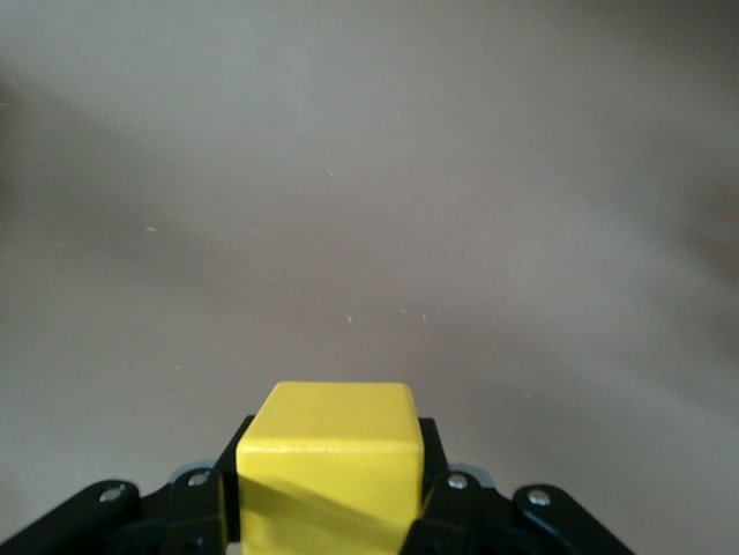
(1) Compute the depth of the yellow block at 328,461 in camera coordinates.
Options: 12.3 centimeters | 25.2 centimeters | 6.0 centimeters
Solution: 12.3 centimeters
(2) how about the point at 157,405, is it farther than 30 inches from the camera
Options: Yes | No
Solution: No
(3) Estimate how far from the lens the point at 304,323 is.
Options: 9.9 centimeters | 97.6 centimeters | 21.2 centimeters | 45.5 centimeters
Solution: 45.5 centimeters
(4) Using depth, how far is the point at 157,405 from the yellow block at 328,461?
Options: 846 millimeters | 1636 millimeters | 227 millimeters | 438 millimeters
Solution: 438 millimeters
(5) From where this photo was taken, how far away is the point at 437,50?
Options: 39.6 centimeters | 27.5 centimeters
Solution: 39.6 centimeters
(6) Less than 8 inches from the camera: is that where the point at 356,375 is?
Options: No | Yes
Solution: No
